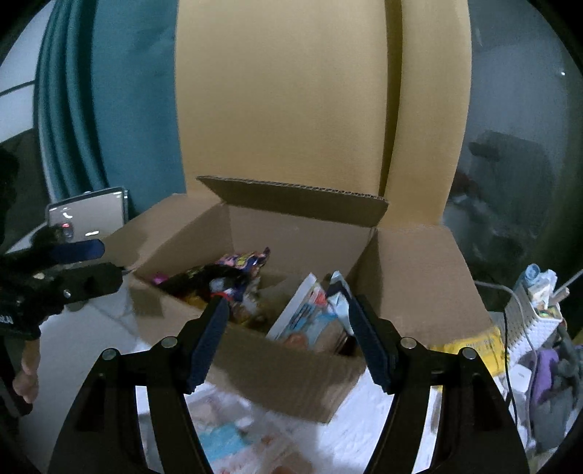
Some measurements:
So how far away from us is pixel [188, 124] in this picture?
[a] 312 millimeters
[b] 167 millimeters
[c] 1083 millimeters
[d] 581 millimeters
[a]
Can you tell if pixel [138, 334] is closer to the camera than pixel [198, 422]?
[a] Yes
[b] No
[b]
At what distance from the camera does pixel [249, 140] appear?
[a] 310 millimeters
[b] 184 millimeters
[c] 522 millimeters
[a]
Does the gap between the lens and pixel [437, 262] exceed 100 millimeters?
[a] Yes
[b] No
[a]
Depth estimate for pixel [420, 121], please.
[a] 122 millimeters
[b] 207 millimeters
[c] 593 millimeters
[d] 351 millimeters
[b]
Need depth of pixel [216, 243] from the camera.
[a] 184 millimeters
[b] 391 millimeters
[b]
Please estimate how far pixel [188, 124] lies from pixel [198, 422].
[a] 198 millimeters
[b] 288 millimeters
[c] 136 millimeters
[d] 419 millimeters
[d]
